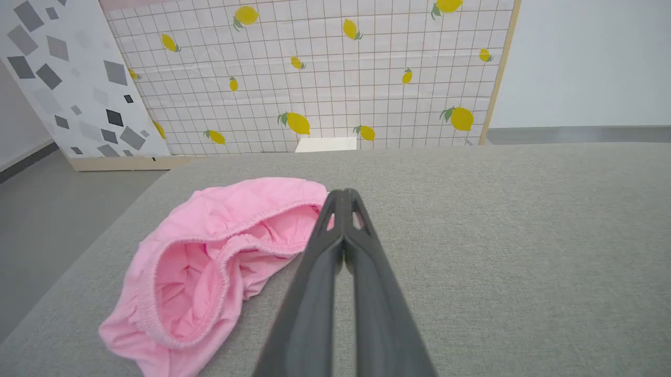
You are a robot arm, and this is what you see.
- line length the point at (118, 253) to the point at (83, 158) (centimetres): 120.1
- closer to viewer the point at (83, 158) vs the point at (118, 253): point at (118, 253)
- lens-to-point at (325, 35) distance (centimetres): 77.9
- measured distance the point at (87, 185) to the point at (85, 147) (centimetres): 16.7
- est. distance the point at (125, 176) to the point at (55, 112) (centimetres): 35.3
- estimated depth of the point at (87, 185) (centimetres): 110.9
